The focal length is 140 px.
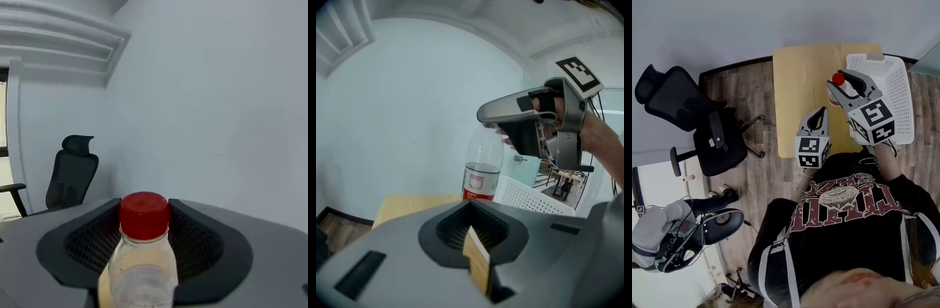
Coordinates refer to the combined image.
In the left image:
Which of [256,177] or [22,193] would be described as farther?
[22,193]

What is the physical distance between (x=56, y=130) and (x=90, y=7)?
1.49 metres

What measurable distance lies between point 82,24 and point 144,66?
0.73 m

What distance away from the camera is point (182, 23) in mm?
674

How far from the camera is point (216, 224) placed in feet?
0.24

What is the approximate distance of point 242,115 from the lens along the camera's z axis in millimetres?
594

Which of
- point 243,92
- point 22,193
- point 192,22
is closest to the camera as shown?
point 243,92

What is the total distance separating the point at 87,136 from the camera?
1.06m

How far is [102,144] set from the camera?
5.300ft

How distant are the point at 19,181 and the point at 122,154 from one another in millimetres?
1056

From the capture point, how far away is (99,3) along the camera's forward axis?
106.2 cm

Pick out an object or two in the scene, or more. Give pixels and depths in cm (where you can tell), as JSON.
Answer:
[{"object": "clear bottle", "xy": [143, 285]}, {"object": "red cap", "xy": [144, 216], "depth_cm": 9.5}]

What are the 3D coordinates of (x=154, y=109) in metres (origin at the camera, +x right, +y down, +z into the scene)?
(0.005, -0.318, 0.985)

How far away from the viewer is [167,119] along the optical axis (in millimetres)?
916

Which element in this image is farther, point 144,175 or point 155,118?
point 144,175

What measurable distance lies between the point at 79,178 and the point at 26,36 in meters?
1.40

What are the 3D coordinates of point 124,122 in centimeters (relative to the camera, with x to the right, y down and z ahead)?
(-27.5, -28.8, 127.8)

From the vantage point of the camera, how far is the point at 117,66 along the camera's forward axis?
1252mm
